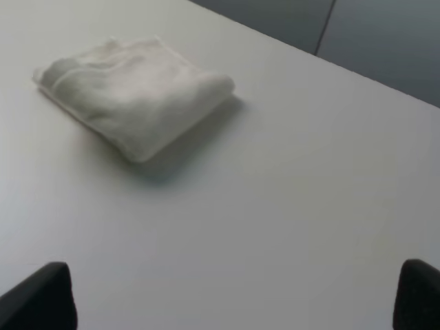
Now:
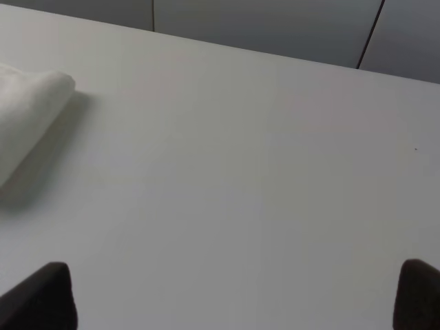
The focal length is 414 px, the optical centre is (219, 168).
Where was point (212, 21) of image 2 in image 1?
[377, 59]
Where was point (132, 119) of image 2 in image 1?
[274, 133]
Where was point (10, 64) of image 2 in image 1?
[184, 56]
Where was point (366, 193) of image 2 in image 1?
out of view
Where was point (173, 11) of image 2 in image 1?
[341, 40]
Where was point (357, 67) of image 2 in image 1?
out of view
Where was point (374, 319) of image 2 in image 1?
out of view
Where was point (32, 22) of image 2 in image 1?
[211, 24]
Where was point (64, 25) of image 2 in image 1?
[237, 33]
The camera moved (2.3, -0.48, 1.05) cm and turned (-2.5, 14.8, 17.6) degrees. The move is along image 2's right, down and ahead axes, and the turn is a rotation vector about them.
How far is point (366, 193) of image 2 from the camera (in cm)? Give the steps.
Match in image 1: out of view, so can't triangulate
Depth ≈ 48.5 cm
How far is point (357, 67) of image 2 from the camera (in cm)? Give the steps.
Match in image 1: out of view, so can't triangulate
Depth ≈ 80.0 cm
